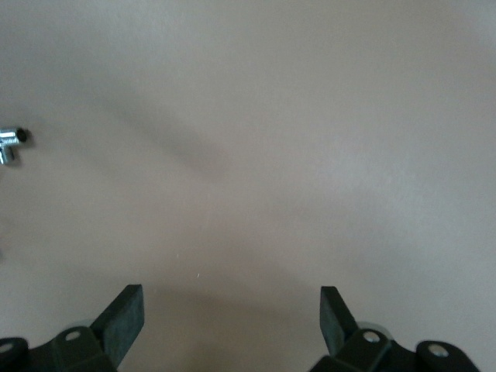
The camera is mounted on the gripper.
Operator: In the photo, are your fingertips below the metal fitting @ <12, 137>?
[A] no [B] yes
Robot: B
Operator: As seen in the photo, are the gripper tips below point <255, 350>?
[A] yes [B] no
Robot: B
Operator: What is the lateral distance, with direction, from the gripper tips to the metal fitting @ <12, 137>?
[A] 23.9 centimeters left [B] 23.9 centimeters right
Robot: A
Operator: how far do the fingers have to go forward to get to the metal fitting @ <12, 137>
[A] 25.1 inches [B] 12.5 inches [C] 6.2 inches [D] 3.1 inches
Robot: C
